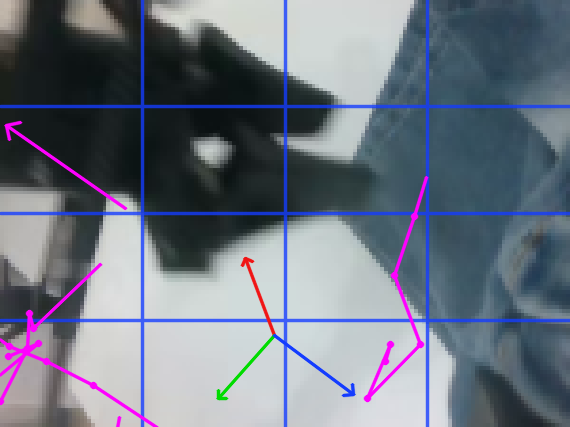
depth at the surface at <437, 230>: 15.5 inches
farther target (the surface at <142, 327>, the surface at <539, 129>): the surface at <142, 327>
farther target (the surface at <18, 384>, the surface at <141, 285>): the surface at <18, 384>
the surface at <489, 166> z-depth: 14.7 inches
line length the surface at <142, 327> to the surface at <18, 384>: 105.7 inches
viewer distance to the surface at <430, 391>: 15.0 inches
